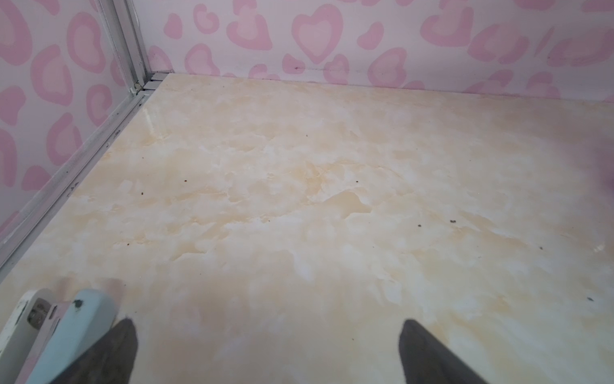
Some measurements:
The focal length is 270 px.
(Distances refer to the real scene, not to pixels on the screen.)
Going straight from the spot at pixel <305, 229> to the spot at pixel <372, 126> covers 17.5 cm.
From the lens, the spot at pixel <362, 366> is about 17.9 cm away.
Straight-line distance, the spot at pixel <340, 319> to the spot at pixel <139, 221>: 18.1 cm.
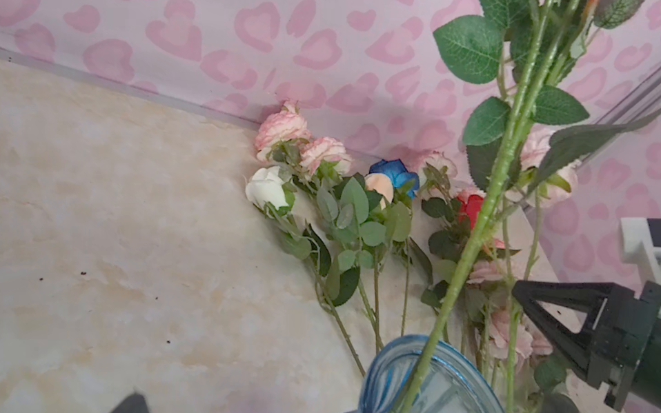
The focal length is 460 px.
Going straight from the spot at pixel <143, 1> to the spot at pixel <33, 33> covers 12.9 cm.
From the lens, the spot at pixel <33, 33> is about 51.4 cm away.
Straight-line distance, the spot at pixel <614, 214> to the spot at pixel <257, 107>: 64.8 cm.
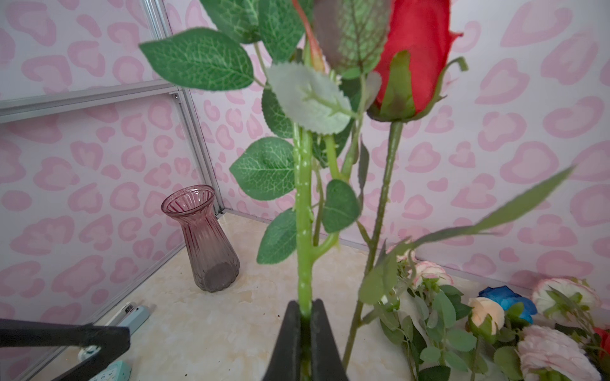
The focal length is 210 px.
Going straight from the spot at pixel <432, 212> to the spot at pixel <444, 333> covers 22.3 cm.
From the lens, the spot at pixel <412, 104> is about 10.9 cm away.
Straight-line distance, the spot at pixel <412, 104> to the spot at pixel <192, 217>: 39.8 cm.
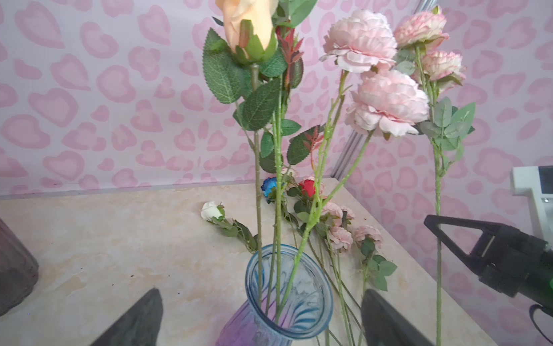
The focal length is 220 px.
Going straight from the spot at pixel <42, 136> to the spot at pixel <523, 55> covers 108.3 cm.
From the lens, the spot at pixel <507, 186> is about 60.2 cm away.
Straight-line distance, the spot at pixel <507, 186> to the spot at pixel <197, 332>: 77.5 cm.
